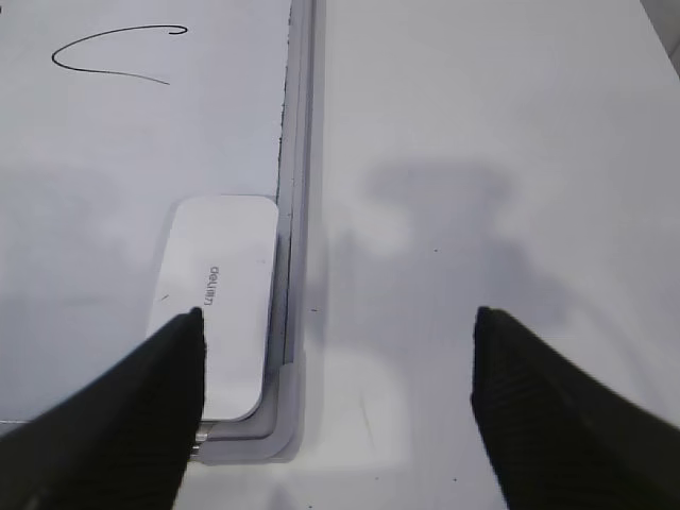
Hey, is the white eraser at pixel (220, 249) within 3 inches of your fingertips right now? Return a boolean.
False

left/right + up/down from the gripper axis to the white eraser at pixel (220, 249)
Left by 2.5 inches and down by 2.2 inches

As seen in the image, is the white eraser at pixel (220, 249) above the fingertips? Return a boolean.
True

